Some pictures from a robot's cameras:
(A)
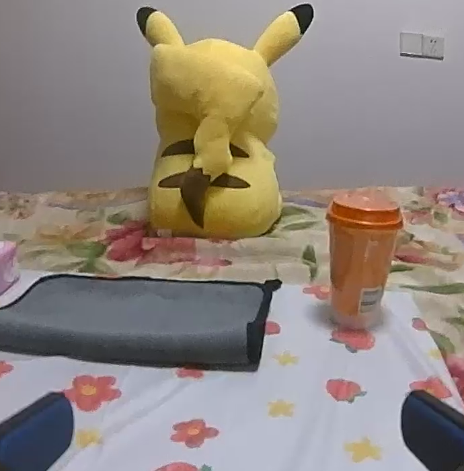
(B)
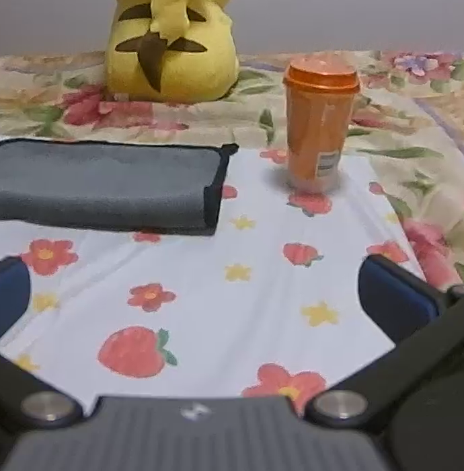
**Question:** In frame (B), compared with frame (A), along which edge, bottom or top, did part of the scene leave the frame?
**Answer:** top

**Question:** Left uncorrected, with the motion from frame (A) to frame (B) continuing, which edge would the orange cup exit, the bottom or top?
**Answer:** top

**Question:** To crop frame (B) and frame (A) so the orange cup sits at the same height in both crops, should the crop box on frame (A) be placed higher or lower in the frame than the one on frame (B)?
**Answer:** lower

